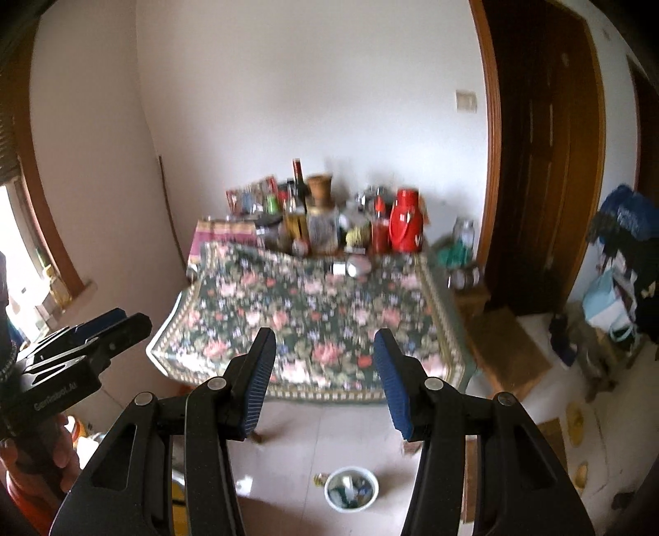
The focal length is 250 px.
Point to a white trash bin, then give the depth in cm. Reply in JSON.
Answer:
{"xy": [351, 489], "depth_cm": 66.1}

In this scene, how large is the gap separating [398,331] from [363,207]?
0.603 m

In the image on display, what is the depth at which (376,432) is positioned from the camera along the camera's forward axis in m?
0.940

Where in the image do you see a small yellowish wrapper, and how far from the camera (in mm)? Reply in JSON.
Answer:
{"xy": [318, 478], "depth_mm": 788}

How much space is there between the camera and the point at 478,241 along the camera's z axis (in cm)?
104.0

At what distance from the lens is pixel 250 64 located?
0.735 m

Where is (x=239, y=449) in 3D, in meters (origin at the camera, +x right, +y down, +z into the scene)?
(-0.378, 0.815, 0.922)

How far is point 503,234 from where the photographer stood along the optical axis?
1711 millimetres

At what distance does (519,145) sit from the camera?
1244mm

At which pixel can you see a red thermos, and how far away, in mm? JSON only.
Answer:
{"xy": [406, 227], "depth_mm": 686}

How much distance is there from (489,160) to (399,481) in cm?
136.7

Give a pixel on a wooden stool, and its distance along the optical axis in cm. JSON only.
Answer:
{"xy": [507, 355], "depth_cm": 65.6}

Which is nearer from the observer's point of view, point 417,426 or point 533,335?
point 417,426

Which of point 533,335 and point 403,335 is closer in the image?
point 403,335

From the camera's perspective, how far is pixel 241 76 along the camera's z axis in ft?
2.521

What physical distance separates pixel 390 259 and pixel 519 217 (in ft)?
5.142

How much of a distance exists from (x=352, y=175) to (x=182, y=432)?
103.4 cm

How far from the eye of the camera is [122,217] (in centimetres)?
83.3

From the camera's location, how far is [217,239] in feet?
2.799

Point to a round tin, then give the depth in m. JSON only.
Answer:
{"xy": [358, 266], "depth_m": 0.675}

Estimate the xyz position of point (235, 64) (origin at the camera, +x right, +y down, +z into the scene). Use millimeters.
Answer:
(-352, -849, 736)
